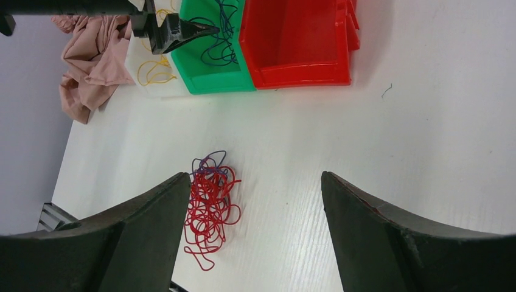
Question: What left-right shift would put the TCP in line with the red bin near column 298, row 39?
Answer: right: 58 mm

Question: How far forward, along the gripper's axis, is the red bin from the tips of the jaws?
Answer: 255 mm

